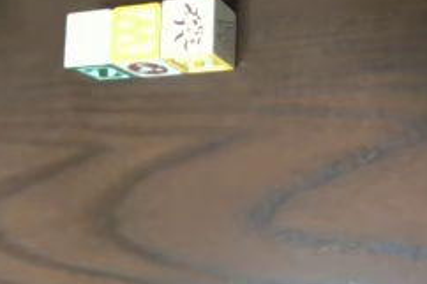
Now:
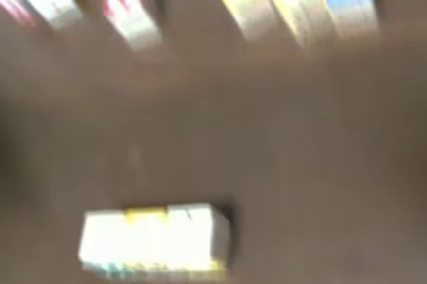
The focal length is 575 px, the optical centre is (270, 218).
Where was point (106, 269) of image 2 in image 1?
[96, 76]
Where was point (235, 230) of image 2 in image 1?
[242, 21]
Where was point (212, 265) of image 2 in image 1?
[218, 65]
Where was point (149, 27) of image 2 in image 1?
out of view
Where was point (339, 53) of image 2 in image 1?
out of view
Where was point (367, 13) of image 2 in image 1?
out of view
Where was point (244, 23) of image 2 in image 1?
out of view
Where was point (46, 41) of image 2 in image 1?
out of view
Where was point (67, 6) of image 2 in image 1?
out of view
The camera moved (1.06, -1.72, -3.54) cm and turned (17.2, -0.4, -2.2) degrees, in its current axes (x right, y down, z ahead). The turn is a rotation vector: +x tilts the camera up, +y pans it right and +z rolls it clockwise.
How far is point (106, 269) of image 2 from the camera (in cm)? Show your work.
Same point in image 1: (96, 76)
Lens distortion: small
Corrected for the turn = (96, 76) rotated by (-17.2, 0.4, 2.2) degrees = (108, 245)
Shift in y = 245 − 269 = -24 px
Pixels from centre = 245 − 218 = 27 px
Depth = (focal length × move down − pixels from centre × move ahead) ÷ shift = (575 × (-1.72) − 27 × (-3.54)) ÷ (-24) = (-989 − (-95.58)) ÷ (-24) = -893.42 ÷ (-24) = 37.2 cm
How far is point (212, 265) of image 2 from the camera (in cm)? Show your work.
Same point in image 1: (218, 65)
Lens distortion: small
Corrected for the turn = (218, 65) rotated by (-17.2, 0.4, 2.2) degrees = (226, 239)
Shift in y = 239 − 265 = -26 px
Pixels from centre = 239 − 218 = 21 px
Depth = (focal length × move down − pixels from centre × move ahead) ÷ shift = (575 × (-1.72) − 21 × (-3.54)) ÷ (-26) = (-989 − (-74.34)) ÷ (-26) = -914.66 ÷ (-26) = 35.2 cm
